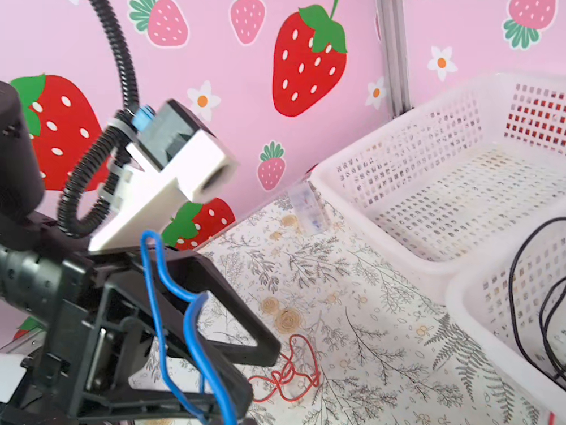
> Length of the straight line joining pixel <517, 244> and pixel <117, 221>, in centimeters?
34.9 cm
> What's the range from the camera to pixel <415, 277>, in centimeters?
That's 46.5 cm.
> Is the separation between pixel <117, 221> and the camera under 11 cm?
No.
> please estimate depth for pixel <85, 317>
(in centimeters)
I'd say 16.4 cm.
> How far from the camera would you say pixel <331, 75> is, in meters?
Roughly 0.781 m from the viewpoint.
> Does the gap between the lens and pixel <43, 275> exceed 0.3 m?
No.
